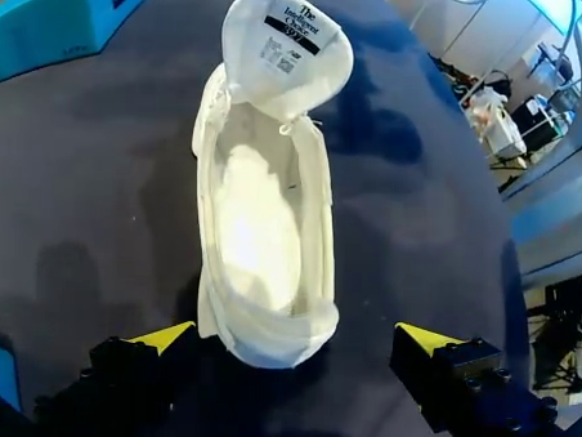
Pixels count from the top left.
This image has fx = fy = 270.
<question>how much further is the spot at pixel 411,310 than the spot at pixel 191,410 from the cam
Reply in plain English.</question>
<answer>Along the optical axis, the spot at pixel 411,310 is offset behind the spot at pixel 191,410 by 7.7 cm.</answer>
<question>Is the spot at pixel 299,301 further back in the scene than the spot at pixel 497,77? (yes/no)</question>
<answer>no</answer>
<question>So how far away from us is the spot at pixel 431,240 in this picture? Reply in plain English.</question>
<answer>Measured from the camera, the spot at pixel 431,240 is 27.9 cm away.</answer>
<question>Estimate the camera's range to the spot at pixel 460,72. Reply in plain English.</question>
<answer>Measured from the camera, the spot at pixel 460,72 is 203.6 cm away.</answer>
